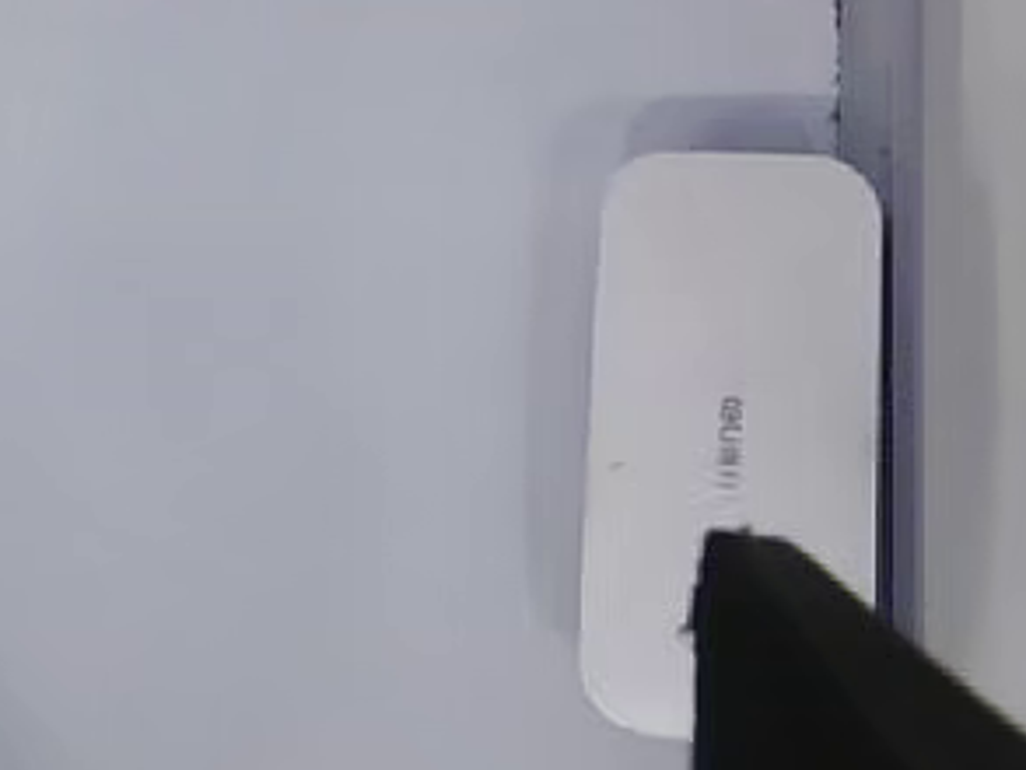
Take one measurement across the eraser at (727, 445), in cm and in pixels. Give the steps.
Physical span ≈ 6.4 cm
Edges: (585, 443), (879, 449)
Span in the image = √((879 − 585)² + (449 − 443)²) = 294 px
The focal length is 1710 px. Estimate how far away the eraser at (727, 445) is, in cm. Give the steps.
Depth = focal length × physical span ÷ span in the image = 1710 × 6.4 ÷ 294 = 37.2 cm
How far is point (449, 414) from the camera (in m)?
0.43
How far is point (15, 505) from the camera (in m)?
0.45
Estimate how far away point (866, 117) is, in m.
0.42
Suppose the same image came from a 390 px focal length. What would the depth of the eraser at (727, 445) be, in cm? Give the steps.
Depth = focal length × physical span ÷ span in the image = 390 × 6.4 ÷ 294 = 8.5 cm
